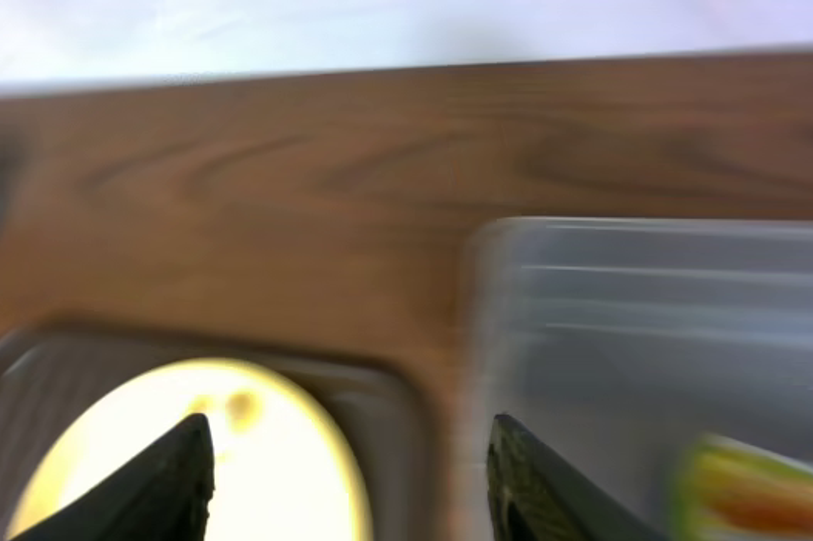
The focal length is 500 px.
fingers -> the yellow plate at (289, 507): lateral, vertical, depth?
Left: 2.9 centimetres, then down: 14.7 centimetres, then forward: 11.4 centimetres

